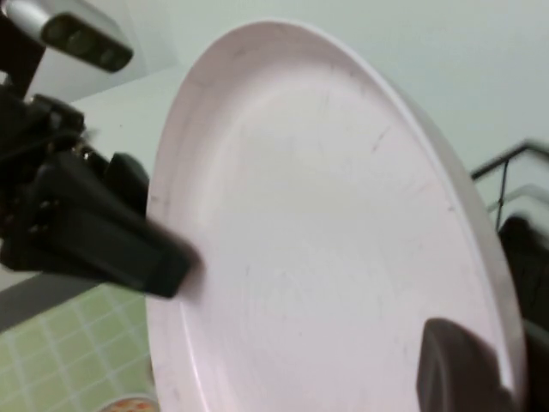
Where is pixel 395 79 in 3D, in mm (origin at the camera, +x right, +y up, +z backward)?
(157, 177, -671)

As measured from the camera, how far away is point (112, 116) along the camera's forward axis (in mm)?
1102

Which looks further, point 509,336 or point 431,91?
point 431,91

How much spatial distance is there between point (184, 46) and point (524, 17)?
0.861m

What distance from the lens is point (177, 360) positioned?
0.252 m

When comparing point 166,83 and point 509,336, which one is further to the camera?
point 166,83

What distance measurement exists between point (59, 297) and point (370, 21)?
0.527 meters

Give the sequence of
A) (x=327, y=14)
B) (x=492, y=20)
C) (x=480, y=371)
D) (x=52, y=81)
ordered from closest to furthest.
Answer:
(x=480, y=371)
(x=492, y=20)
(x=327, y=14)
(x=52, y=81)

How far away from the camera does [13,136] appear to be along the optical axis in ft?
0.771

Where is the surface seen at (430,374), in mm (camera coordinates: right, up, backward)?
(32, -32, -107)

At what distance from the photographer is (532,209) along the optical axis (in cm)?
56.4

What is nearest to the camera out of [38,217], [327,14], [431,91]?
[38,217]

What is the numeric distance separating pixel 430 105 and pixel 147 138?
0.541 m

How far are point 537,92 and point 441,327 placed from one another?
0.481m

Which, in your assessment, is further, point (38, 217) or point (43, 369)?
point (43, 369)

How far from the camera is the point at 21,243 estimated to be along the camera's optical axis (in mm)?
225

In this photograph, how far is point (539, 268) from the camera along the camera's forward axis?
20.90 inches

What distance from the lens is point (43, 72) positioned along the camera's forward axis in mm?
1324

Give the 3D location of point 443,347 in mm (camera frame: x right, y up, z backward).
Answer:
(33, -25, -101)

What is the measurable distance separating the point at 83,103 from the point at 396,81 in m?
0.785

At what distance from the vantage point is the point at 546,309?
490 millimetres

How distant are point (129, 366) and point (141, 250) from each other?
1.133 feet

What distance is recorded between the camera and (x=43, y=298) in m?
0.672
